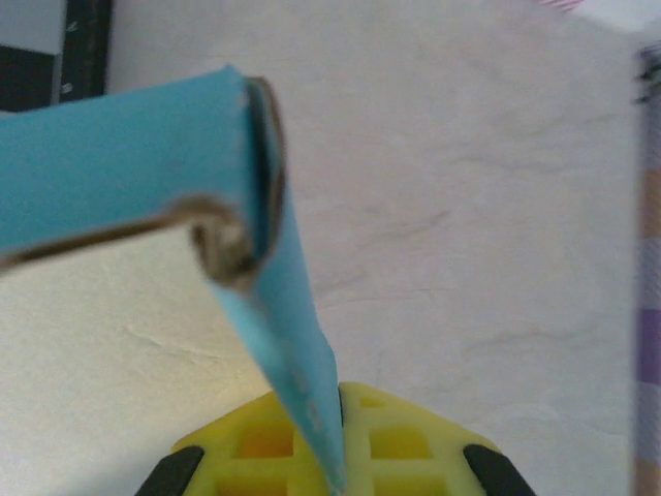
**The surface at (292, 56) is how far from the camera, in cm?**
33.2 cm

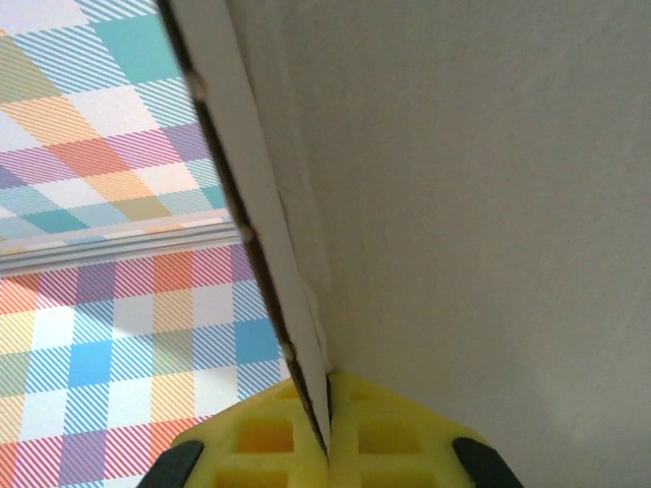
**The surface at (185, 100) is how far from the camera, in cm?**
54.0 cm

